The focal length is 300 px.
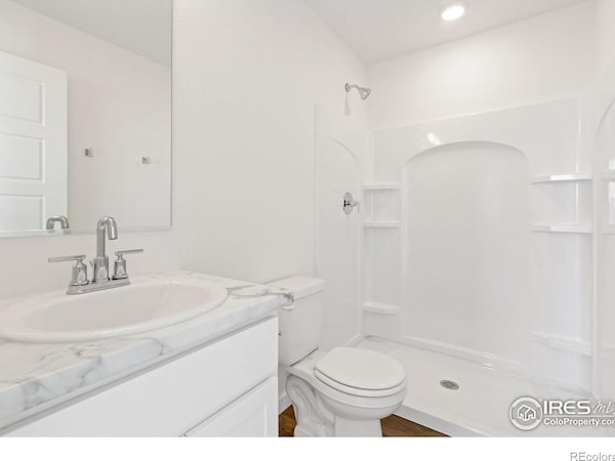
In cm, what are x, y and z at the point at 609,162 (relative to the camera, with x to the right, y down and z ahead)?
(136, -31, 134)

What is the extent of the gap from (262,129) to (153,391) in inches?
49.6

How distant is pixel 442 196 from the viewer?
2.24 metres

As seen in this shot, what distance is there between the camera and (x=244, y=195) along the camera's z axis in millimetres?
1417

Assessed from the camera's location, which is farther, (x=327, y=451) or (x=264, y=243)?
(x=264, y=243)

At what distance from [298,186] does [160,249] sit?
2.94 feet

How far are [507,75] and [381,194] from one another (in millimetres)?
1138

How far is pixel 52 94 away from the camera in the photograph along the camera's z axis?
0.86 m

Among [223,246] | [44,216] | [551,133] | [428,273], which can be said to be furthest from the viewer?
[428,273]

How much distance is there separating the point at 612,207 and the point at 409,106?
1.46 m

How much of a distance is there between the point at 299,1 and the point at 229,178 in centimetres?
125

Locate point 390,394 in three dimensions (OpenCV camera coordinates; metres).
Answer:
(0.33, 0.65, 1.17)

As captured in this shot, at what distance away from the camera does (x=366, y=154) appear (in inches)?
98.1

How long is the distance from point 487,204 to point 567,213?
43 cm

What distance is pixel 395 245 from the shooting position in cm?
241

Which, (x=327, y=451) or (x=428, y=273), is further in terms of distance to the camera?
(x=428, y=273)

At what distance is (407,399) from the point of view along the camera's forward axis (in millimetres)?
1693

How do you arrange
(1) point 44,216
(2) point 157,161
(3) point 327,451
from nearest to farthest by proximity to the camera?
(3) point 327,451
(1) point 44,216
(2) point 157,161

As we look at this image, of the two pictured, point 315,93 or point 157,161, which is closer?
point 157,161

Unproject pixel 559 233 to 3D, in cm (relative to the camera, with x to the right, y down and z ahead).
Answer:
(153, 2, 181)

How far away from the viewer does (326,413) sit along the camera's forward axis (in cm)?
137

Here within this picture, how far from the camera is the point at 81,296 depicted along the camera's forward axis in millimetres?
786

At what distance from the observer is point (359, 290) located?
2.41 metres
